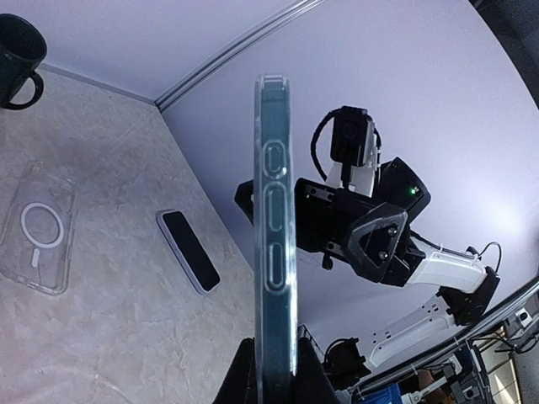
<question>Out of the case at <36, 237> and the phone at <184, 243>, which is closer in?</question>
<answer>The case is the nearer one.</answer>
